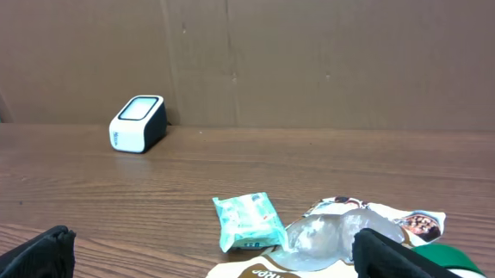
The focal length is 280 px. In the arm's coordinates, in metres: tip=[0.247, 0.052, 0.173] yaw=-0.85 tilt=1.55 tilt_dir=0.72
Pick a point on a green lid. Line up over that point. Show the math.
Green lid: pixel (443, 255)
Going straight down, the gripper lands: below the picture
Gap right in the picture ≈ 0.166 m
Gap up in the picture ≈ 0.088 m
Picture right, in the arm's axes = (cos(yaw), sin(yaw)) = (cos(-0.85), sin(-0.85)) = (0.660, -0.751)
Picture up, in the arm's axes = (-sin(yaw), cos(yaw)) = (0.751, 0.660)
Move = gap right × picture right + gap up × picture up = 0.166 × (0.660, -0.751) + 0.088 × (0.751, 0.660) = (0.176, -0.067) m
Target = tip + move = (0.247, 0.052) + (0.176, -0.067) = (0.423, -0.015) m
Distance to move = √(0.176² + (-0.067)²) = 0.188 m
Lined up to begin with (within 0.02 m)? 0.188 ≥ 0.02, so no
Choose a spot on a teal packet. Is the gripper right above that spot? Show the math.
Teal packet: pixel (252, 227)
Going straight down, the gripper lands: below the picture
Gap right in the picture ≈ 0.020 m
Gap up in the picture ≈ 0.159 m
Picture right, in the arm's axes = (cos(yaw), sin(yaw)) = (cos(-0.85), sin(-0.85)) = (0.660, -0.751)
Picture up, in the arm's axes = (-sin(yaw), cos(yaw)) = (0.751, 0.660)
Move = gap right × picture right + gap up × picture up = 0.020 × (0.660, -0.751) + 0.159 × (0.751, 0.660) = (0.133, 0.090) m
Target = tip + move = (0.247, 0.052) + (0.133, 0.090) = (0.380, 0.142) m
Distance to move = √(0.133² + 0.090²) = 0.161 m
Lined up (within 0.02 m)? 0.161 ≥ 0.02, so no
